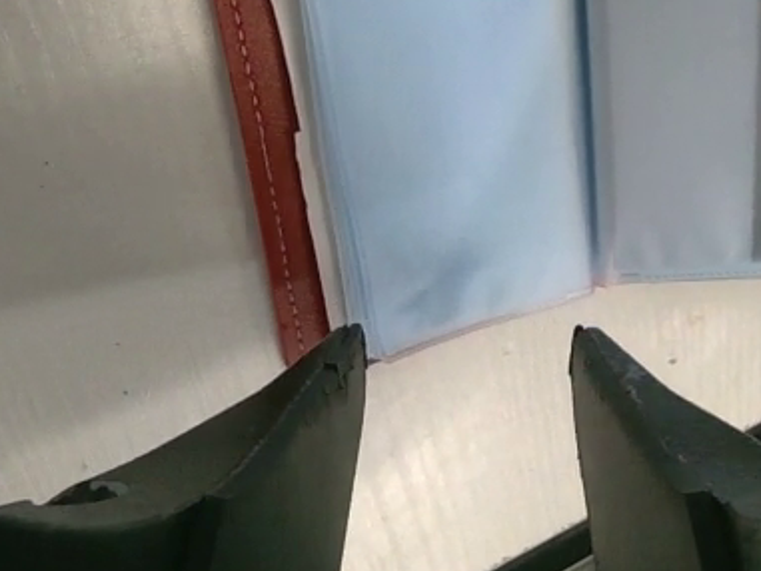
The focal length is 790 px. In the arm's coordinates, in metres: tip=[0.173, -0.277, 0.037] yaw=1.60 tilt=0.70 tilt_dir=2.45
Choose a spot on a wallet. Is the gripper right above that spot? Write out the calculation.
Wallet: pixel (542, 70)
Going straight down, the gripper lands at: (410, 296)
Gap right in the image ≈ 0.031 m
Gap up in the image ≈ 0.046 m
Image right, in the arm's axes = (cos(yaw), sin(yaw)) = (cos(1.60), sin(1.60)) = (-0.029, 1.000)
Image up, in the arm's axes = (-sin(yaw), cos(yaw)) = (-1.000, -0.029)
Move = gap right × image right + gap up × image up = 0.031 × (-0.029, 1.000) + 0.046 × (-1.000, -0.029) = (-0.047, 0.030) m
New position = tip + move = (0.173, -0.277) + (-0.047, 0.030) = (0.126, -0.247) m
Length of the move = √((-0.047)² + 0.030²) = 0.056 m
Lined up (within 0.02 m)? 0.056 ≥ 0.02, so no
